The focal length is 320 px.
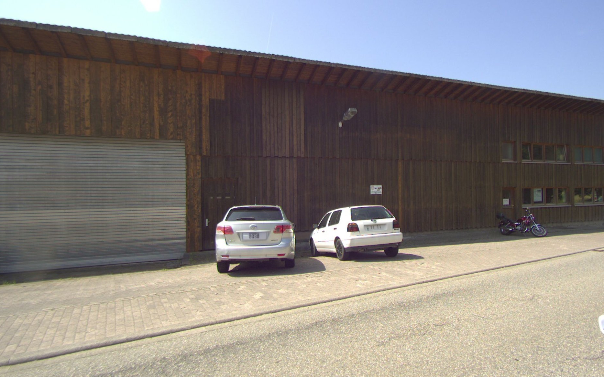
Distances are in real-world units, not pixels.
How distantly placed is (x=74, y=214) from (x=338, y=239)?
29.5 feet

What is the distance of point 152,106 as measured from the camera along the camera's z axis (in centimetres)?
1131

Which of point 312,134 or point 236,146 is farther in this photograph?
point 312,134

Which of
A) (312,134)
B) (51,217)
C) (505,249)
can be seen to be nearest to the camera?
(505,249)

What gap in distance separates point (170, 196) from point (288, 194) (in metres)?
4.47

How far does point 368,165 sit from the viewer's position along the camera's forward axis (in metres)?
14.3

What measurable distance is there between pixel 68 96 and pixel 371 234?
34.5 ft

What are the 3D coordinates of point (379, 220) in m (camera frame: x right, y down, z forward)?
(1.97, 0.78, 8.11)

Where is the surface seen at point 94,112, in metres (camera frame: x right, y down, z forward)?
(-6.94, -2.44, 10.74)

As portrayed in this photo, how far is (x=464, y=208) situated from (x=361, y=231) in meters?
10.6

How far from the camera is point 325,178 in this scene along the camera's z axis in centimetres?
1359

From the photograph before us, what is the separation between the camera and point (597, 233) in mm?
13479

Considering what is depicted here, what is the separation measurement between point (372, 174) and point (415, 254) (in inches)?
252

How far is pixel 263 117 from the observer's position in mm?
12649

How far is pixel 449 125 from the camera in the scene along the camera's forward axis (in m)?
15.9

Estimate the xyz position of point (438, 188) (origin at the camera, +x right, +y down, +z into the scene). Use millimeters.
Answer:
(6697, 11, 15560)

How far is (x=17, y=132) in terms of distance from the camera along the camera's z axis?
1039 centimetres

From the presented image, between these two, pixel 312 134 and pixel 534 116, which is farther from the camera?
pixel 534 116

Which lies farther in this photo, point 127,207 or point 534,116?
point 534,116

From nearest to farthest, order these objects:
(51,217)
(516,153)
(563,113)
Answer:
(51,217) → (516,153) → (563,113)

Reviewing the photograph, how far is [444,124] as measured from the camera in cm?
1572

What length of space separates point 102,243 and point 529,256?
13.2 m

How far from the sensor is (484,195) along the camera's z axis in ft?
54.5
